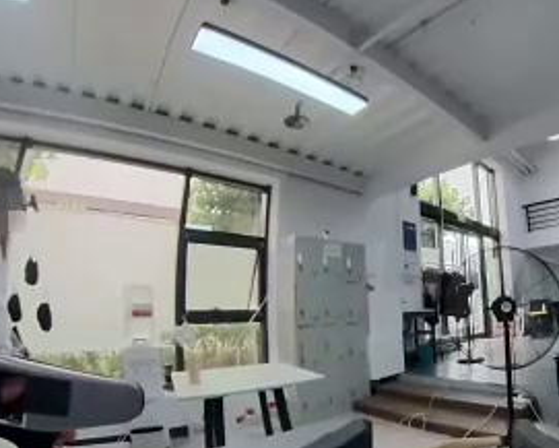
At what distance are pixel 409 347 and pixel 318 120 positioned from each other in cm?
333.0

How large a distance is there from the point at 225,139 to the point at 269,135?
1.521 ft

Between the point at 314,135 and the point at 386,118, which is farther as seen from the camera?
the point at 314,135

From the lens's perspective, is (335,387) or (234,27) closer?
(234,27)

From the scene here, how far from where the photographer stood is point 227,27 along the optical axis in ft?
7.382

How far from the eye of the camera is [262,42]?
234.1 centimetres

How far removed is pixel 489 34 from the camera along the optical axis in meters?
1.723

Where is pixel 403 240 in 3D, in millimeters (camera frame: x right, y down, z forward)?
(1879, 239, 4642)

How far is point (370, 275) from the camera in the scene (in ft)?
12.509

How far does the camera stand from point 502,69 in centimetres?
198.1

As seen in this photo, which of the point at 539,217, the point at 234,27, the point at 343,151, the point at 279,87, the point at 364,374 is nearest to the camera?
the point at 234,27

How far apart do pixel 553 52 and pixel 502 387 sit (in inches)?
122.20

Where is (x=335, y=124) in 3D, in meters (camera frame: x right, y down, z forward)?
(0.525, -1.037, 3.272)

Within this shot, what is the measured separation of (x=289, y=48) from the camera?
7.741 ft

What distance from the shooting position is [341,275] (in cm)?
349.8

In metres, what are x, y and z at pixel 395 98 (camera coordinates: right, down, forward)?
(0.961, -1.184, 2.685)

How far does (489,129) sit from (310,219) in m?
2.377

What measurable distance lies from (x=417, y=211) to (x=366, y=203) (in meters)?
1.118

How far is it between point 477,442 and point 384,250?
390.7cm

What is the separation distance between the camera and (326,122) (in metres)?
3.265

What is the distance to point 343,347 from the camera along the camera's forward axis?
3321 mm

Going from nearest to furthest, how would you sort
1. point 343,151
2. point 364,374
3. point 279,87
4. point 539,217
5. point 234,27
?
point 234,27 < point 279,87 < point 364,374 < point 343,151 < point 539,217

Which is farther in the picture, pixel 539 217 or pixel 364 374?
pixel 539 217
